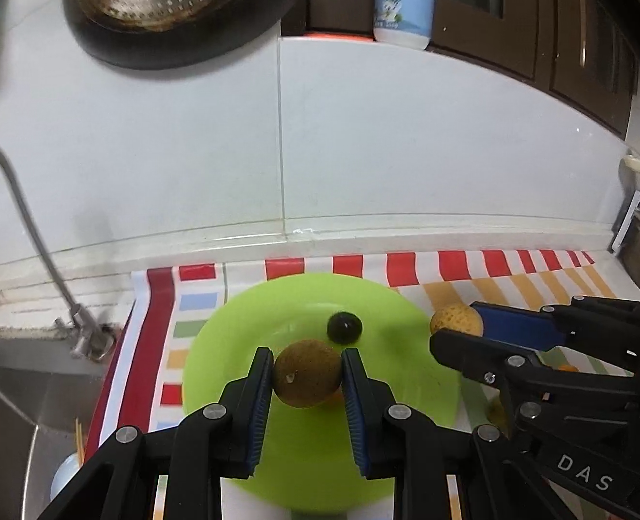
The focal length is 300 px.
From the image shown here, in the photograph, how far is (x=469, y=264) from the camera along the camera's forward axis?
351 mm

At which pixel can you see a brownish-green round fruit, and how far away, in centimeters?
(307,378), 10.4 centimeters

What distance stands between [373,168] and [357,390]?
0.247 meters

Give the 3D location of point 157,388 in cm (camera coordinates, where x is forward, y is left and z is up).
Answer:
(20.9, 13.9, -10.8)

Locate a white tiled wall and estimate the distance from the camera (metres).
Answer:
(359, 145), 0.275 metres

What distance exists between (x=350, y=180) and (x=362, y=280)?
102 mm

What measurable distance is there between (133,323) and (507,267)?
0.470m

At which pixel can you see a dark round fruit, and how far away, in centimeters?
[345,326], 24.2 centimeters

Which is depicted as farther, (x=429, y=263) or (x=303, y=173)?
(x=429, y=263)

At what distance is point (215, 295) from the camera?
0.990ft

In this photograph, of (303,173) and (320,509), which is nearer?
(320,509)

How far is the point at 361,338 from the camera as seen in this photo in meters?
0.257

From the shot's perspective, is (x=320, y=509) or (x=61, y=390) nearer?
(x=320, y=509)

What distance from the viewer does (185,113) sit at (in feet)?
0.737

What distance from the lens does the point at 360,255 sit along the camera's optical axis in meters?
0.332

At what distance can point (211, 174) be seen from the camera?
26.6 centimetres

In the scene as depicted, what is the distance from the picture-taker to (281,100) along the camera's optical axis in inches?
9.33

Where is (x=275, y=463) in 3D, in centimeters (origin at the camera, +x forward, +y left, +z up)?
(16.1, 2.8, -13.3)

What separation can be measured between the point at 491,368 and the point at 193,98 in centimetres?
28.4

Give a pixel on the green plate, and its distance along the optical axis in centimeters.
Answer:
[302,460], 16.7 centimeters

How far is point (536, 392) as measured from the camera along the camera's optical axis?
7.5 centimetres
